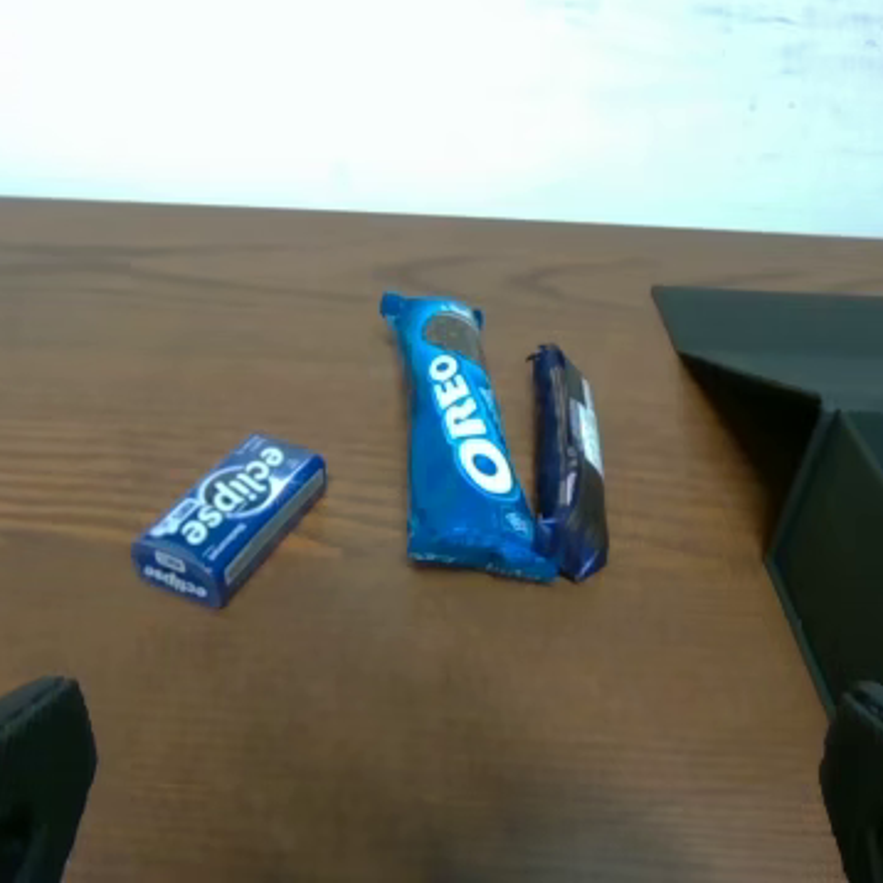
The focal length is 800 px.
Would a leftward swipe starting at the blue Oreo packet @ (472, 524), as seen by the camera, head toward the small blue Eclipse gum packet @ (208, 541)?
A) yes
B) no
A

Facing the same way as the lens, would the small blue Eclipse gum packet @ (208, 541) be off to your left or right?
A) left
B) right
A

